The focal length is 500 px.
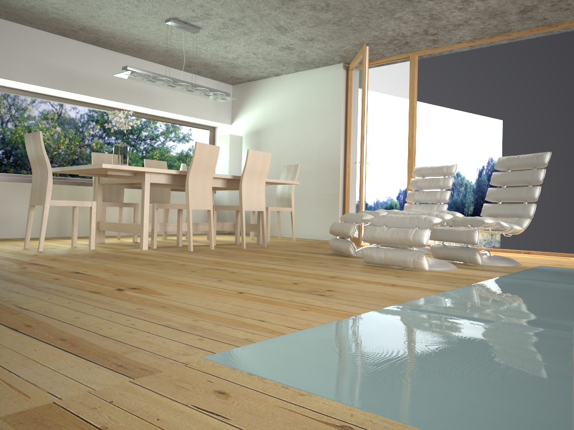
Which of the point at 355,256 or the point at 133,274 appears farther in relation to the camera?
the point at 355,256

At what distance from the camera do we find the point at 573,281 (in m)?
3.16

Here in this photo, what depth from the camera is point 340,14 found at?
5143mm

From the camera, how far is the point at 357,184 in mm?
6201

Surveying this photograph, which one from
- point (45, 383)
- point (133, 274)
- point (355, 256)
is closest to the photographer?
point (45, 383)

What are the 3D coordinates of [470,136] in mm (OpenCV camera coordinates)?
(2151, -741, 5821)

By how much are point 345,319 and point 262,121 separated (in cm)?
617

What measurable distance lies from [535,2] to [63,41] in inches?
207

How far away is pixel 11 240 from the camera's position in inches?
209

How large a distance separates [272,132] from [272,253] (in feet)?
11.1

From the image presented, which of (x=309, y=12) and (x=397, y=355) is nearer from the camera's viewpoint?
(x=397, y=355)

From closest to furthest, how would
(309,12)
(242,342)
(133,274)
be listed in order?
(242,342) < (133,274) < (309,12)

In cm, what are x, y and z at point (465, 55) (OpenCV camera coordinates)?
(212, -172, 589)

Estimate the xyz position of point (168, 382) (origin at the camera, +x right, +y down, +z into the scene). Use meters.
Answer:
(-0.28, 0.42, 1.15)

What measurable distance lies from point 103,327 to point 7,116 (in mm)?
5332

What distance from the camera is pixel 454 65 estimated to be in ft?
19.6

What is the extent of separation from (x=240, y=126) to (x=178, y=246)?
135 inches

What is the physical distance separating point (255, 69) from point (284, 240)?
2.57 metres

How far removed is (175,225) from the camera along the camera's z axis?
17.7 ft

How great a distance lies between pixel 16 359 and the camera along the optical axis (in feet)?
4.23

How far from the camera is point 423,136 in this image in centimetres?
620

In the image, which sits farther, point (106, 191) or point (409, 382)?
point (106, 191)

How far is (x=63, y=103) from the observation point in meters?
6.51
